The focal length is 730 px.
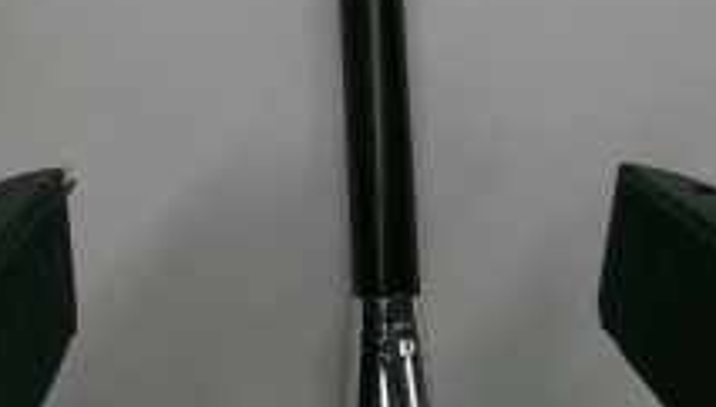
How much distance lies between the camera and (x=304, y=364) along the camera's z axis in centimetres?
13.4

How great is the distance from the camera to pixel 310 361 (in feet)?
0.440

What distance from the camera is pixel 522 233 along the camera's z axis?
14.0 cm

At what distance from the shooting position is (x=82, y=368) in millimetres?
130

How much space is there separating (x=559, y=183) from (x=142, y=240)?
3.08 inches

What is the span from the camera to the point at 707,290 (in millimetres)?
84

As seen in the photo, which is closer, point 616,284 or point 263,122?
point 616,284

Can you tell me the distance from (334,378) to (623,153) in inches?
2.68

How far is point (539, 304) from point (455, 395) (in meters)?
0.023

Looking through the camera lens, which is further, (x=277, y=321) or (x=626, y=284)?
(x=277, y=321)

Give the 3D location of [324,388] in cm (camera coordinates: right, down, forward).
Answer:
(-0.7, 3.3, 13.4)

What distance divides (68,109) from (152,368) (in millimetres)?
51

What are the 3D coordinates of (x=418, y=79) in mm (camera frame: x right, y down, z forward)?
(11, -24, 140)

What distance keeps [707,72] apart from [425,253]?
6.4cm

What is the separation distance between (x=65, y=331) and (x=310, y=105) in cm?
6.5

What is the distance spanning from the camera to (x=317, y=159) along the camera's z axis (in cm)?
13.7

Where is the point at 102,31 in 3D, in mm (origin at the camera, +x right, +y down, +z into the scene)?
(-50, -33, 135)

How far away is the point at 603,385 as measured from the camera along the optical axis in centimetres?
13.9

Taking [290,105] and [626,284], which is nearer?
[626,284]

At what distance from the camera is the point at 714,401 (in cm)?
8.5

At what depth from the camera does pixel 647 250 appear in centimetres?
9.4
